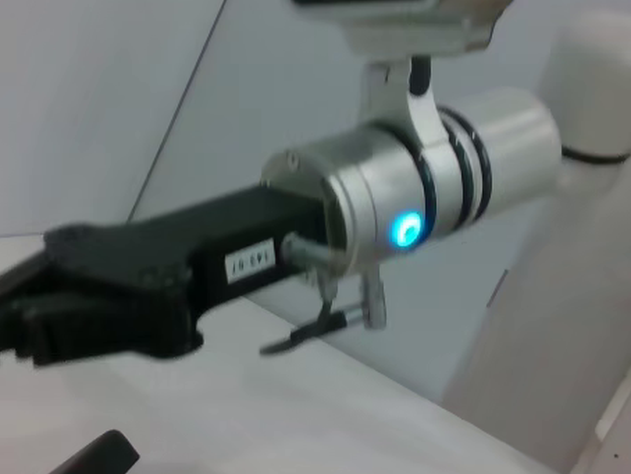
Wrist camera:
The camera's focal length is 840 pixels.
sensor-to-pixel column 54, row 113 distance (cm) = 70.7
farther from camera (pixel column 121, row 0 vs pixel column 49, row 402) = pixel column 121, row 0
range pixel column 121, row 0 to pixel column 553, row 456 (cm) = 155.1
